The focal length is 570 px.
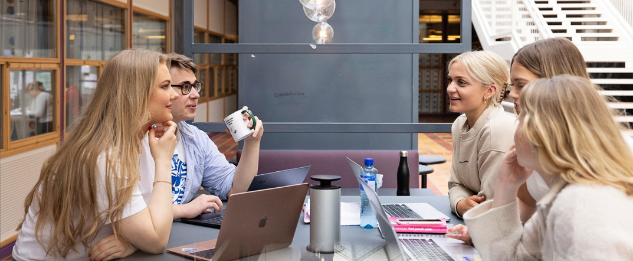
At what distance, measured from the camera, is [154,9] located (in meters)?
7.91

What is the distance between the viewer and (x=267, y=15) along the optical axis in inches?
174

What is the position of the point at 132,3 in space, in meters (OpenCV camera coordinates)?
(-2.21, -1.53, 6.84)

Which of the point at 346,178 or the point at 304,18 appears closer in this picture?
the point at 346,178

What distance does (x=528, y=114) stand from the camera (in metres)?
1.07

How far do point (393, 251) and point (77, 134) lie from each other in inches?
34.9

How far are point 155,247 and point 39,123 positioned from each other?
12.0ft

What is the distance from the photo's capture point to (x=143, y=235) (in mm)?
1392

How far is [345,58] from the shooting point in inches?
175

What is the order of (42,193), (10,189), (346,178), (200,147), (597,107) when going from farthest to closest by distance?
(10,189) → (346,178) → (200,147) → (42,193) → (597,107)

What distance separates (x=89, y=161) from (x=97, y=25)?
4.86 m

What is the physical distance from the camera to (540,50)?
5.60 ft

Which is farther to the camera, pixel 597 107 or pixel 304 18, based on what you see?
pixel 304 18

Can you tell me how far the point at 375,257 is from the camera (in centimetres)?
110

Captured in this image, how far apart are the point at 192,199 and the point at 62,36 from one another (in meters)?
3.33

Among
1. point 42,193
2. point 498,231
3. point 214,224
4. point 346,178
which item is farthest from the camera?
point 346,178

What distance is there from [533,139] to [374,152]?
213 centimetres

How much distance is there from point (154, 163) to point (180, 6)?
8383 millimetres

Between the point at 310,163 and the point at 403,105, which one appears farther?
the point at 403,105

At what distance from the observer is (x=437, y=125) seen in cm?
293

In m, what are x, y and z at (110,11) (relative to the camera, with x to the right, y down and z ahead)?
(-2.23, -1.28, 6.14)

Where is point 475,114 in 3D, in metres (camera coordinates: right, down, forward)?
(0.59, -0.06, 2.10)

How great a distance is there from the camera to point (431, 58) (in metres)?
16.5
